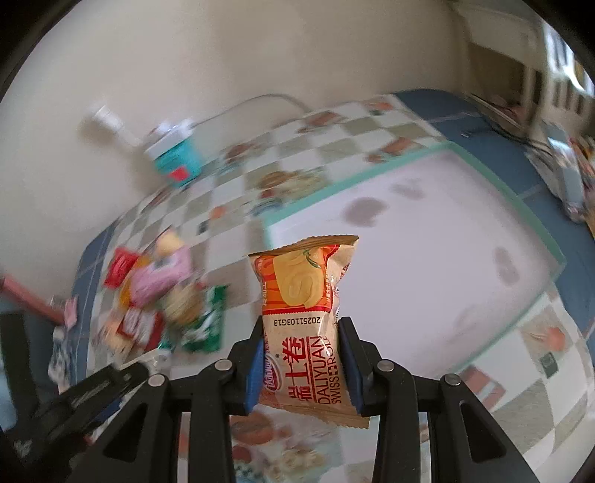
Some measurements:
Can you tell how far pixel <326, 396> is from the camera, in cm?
9 cm.
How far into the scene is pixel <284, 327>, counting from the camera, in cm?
10 cm.
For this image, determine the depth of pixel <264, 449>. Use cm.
16 cm.
